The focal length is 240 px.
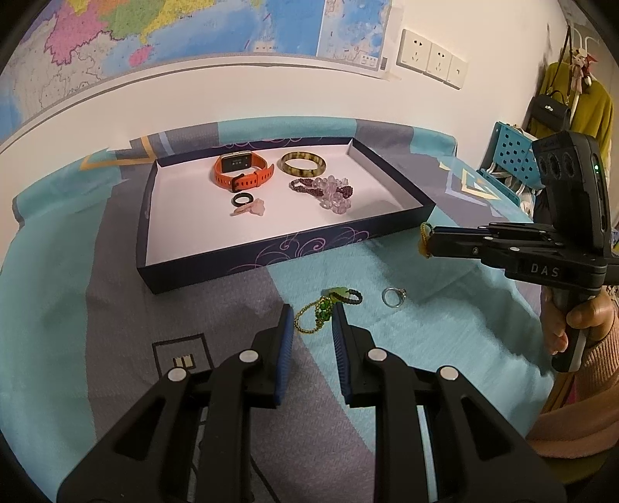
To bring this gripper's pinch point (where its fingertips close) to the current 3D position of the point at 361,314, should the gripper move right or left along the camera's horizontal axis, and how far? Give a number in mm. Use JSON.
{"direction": "right", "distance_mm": 38}

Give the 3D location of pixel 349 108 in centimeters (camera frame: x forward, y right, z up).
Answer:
(39.4, 7.4, 27.1)

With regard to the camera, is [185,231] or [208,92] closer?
[185,231]

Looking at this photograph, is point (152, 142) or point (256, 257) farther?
point (152, 142)

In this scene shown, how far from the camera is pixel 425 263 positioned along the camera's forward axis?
0.720 ft

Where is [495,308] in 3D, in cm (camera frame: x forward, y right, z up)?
(18.7, 19.1, -6.1)

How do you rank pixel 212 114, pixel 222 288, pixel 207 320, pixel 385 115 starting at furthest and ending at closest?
1. pixel 385 115
2. pixel 212 114
3. pixel 222 288
4. pixel 207 320

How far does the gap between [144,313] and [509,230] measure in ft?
0.986

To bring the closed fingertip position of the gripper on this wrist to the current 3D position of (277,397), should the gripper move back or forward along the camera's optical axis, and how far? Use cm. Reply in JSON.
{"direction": "back", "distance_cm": 6.3}

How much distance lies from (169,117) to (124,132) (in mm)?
79

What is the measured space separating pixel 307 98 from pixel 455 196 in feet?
0.987

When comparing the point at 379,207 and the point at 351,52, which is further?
the point at 351,52

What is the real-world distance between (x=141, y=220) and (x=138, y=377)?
0.417ft

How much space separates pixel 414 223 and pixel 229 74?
0.333 metres

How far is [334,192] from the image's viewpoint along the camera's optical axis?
0.265m

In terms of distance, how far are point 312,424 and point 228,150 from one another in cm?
30.8

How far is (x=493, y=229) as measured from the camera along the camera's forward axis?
15.8cm

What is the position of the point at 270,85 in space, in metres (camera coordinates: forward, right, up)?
(0.309, -0.064, 0.261)

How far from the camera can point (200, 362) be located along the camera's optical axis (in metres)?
0.129

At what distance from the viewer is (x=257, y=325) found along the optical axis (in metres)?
0.155

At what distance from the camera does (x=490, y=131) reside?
61.5 centimetres

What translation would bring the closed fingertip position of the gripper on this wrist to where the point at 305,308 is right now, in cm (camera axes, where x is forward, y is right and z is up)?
(3.6, -0.4, -0.7)

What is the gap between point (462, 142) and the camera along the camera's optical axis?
594 mm

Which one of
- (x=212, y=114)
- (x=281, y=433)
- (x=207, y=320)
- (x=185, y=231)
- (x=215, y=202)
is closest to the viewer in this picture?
(x=281, y=433)

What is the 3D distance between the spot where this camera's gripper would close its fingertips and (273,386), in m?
0.064

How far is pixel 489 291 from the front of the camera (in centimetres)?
20.2

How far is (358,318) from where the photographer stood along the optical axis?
17.0 centimetres
